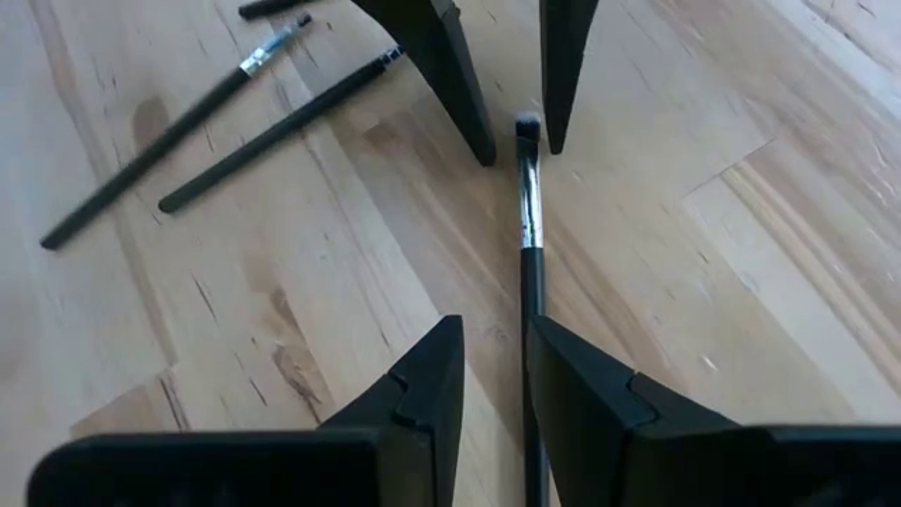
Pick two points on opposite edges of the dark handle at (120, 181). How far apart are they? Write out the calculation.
True span ≈ 10.6 cm
Opposite edges: (45, 248), (244, 73)
Span in the image = √((244 - 45)² + (248 - 73)²) = 265 px
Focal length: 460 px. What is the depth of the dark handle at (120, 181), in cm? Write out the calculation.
Depth = focal length · true span / span in the image = 460 · 10.6 / 265 = 18.4 cm
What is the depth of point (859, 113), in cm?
15.2
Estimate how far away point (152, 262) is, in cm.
17.3
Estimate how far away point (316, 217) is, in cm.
16.9
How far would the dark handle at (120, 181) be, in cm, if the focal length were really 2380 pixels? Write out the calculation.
Depth = focal length · true span / span in the image = 2380 · 10.6 / 265 = 95.2 cm
